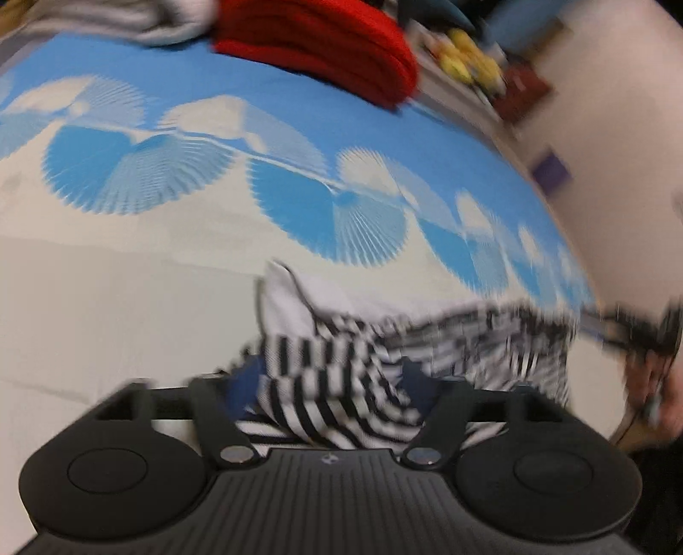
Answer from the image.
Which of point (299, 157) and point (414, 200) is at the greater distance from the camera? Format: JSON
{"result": "point (414, 200)"}
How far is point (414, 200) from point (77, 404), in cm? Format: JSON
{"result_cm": 59.9}
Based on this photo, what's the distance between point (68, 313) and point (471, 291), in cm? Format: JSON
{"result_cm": 56.1}
